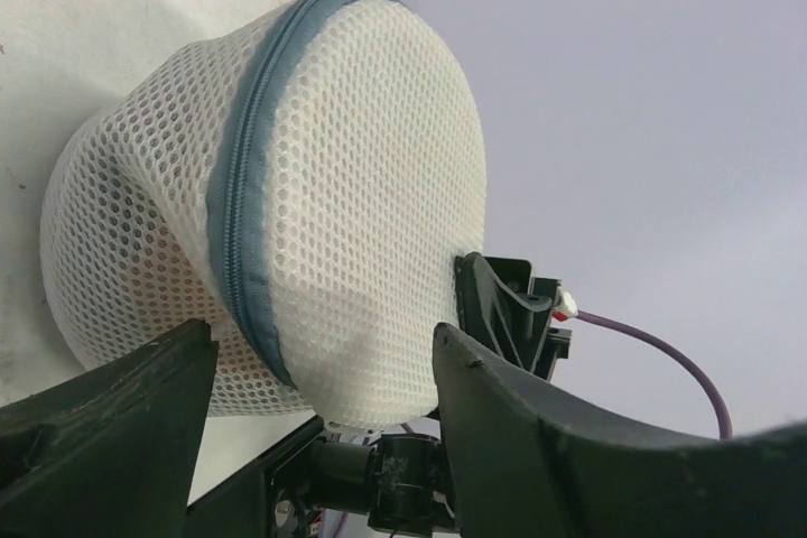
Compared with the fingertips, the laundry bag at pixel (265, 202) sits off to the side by 0.5in to the left.
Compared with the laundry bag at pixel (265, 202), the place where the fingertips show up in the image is lower.
